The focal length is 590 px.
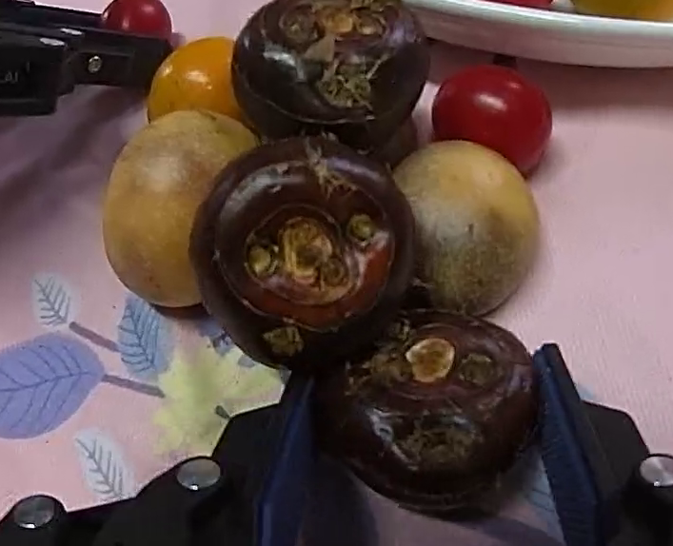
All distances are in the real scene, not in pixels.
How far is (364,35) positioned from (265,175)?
40 mm

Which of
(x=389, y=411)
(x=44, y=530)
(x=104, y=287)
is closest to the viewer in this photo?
(x=44, y=530)

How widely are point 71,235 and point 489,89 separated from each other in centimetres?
12.8

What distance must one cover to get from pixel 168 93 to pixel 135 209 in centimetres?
4.9

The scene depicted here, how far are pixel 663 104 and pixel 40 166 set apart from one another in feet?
0.693

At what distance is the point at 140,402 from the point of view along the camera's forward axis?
0.442 ft

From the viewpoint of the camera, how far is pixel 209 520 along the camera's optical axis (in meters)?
0.078

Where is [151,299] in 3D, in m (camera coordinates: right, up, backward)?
(-0.043, -0.007, -0.131)

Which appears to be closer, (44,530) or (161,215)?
(44,530)

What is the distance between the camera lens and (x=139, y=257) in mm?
118

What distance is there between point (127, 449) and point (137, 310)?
37 mm

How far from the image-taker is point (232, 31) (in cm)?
20.7

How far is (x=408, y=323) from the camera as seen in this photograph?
4.52 inches

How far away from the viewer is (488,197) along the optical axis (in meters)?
0.120

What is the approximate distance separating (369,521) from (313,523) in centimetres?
1.2

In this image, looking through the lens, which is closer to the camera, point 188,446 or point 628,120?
point 188,446

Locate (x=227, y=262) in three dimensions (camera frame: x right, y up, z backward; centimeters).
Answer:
(-1.9, 0.2, -10.0)

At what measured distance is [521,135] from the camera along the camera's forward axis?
0.454 feet

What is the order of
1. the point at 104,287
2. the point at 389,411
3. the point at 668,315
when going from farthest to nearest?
the point at 104,287, the point at 668,315, the point at 389,411

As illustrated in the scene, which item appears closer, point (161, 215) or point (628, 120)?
point (161, 215)

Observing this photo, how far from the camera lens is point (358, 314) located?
4.02 inches

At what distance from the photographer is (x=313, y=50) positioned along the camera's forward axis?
11.4 centimetres

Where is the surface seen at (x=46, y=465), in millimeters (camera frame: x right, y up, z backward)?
(-74, -49, -128)
